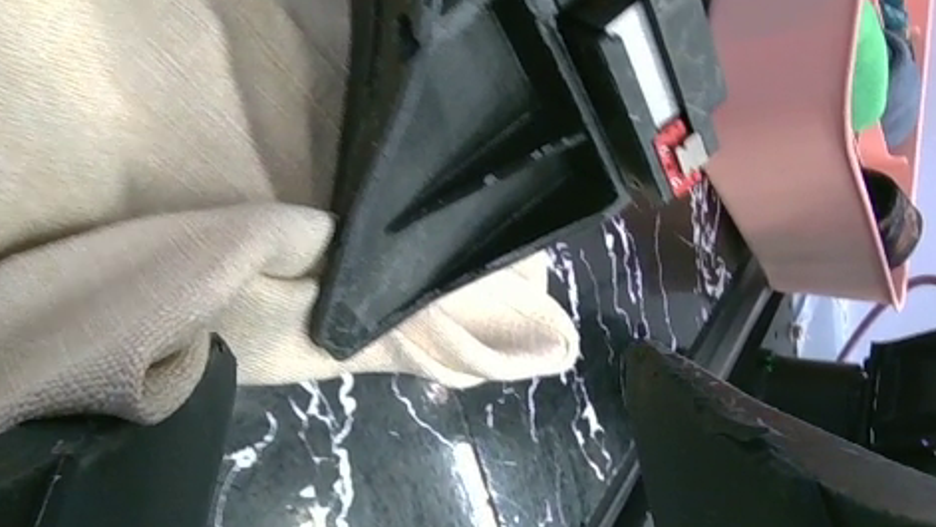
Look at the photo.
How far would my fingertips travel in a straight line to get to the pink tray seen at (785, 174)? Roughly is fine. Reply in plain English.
The pink tray seen at (785, 174) lies roughly 33 cm from the fingertips.
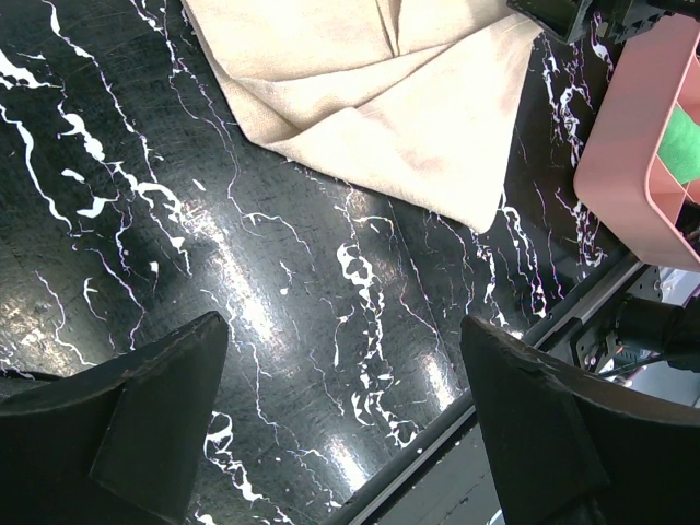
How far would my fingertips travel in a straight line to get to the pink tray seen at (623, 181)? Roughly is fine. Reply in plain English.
The pink tray seen at (623, 181) lies roughly 40 cm from the fingertips.
